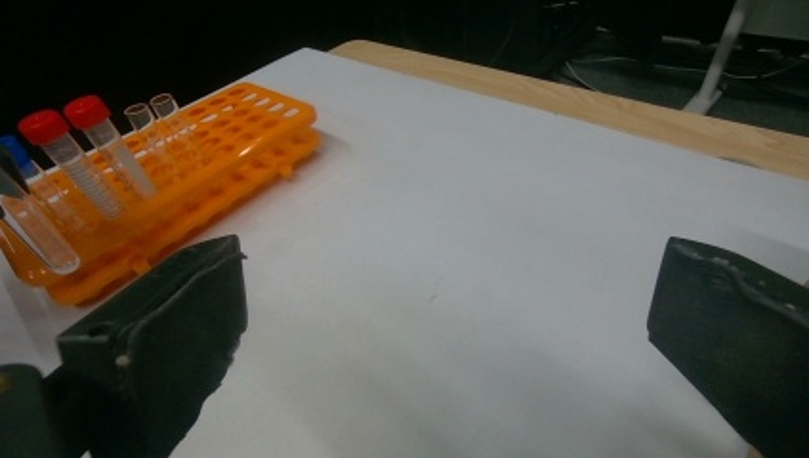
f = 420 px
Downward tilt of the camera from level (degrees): 44
